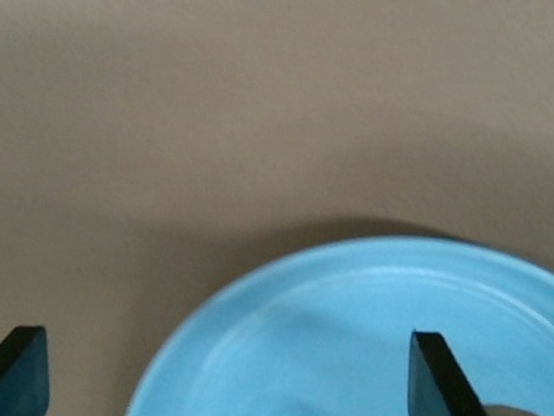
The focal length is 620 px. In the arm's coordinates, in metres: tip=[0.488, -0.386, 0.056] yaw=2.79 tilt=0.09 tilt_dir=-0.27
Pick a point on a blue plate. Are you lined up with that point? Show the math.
Blue plate: pixel (280, 350)
Going straight down, the gripper lands at: (249, 302)
Offset right in the image ≈ 0.008 m
Offset up in the image ≈ -0.023 m
Image right, in the arm's axes = (cos(yaw), sin(yaw)) = (cos(2.79), sin(2.79)) = (-0.939, 0.344)
Image up, in the arm's axes = (-sin(yaw), cos(yaw)) = (-0.344, -0.939)
Move = offset right * image right + offset up * image up = 0.008 * (-0.939, 0.344) + (-0.023) * (-0.344, -0.939) = (0.000, 0.024) m
Goal = tip + move = (0.488, -0.386) + (0.000, 0.024) = (0.488, -0.362) m
Length of the move = sqrt(0.000^2 + 0.024^2) = 0.024 m
Lined up (within 0.02 m)? 0.024 >= 0.02, so no
